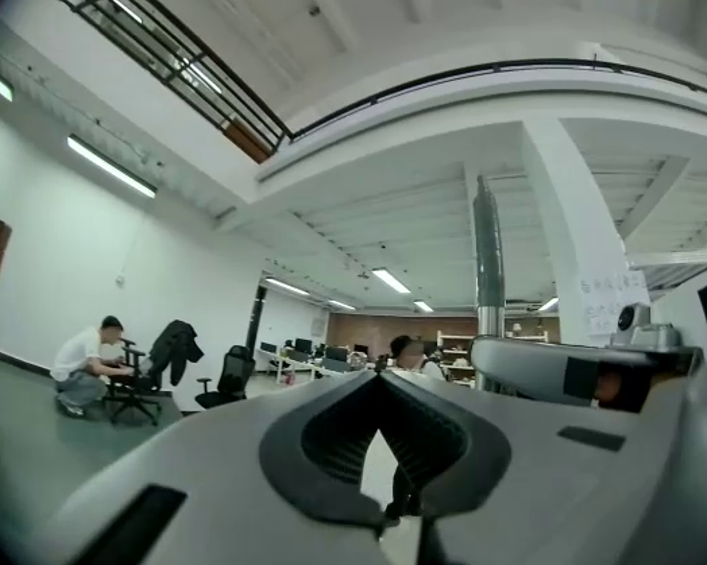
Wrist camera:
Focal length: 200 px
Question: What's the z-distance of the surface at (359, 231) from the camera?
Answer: The depth is 2.7 metres.

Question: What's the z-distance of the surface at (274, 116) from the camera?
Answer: The depth is 2.2 metres.

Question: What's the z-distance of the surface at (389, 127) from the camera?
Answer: The depth is 1.2 metres.

